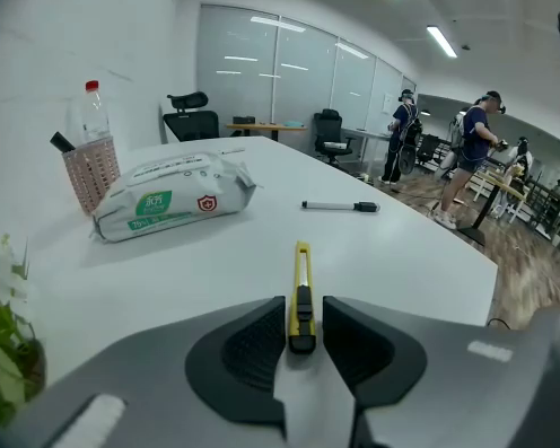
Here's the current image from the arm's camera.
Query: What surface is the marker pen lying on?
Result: A white tabletop
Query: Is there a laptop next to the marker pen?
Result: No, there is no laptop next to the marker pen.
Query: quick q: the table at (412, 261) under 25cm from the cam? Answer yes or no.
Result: Yes.
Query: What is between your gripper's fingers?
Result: A yellow and black box cutter
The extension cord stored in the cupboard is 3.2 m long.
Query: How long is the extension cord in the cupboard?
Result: 3.2 m
